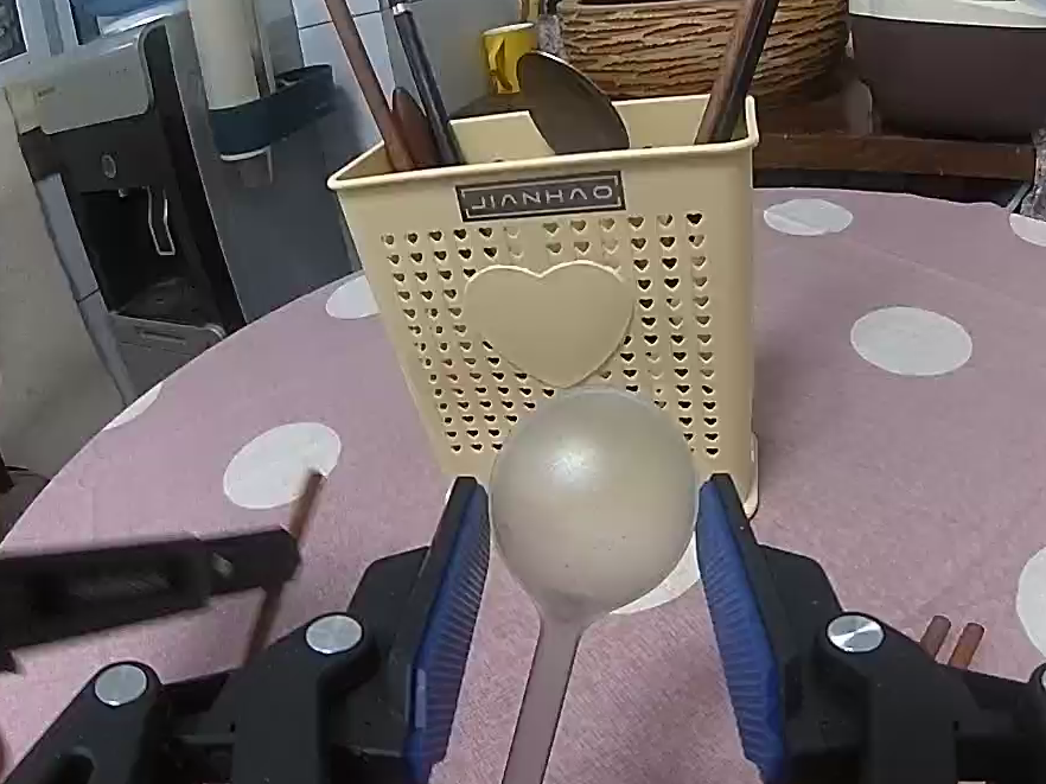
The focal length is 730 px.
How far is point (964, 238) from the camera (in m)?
0.464
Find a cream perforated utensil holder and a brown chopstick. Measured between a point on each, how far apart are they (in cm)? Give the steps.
Cream perforated utensil holder: at (523, 275), depth ≈ 23.4 cm
Brown chopstick: at (399, 152), depth ≈ 26.7 cm
Difference across the image ≈ 7.1 cm
Depth difference = 26.7 - 23.4 = 3.3 cm
Straight-line distance = √(difference across the image² + depth difference²) = √(7.1² + 3.3²) = 7.8 cm
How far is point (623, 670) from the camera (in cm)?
22.3
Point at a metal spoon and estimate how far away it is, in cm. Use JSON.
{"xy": [569, 109], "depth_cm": 25.1}
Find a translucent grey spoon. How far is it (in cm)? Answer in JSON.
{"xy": [595, 484], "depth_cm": 11.8}
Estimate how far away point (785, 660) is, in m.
0.078
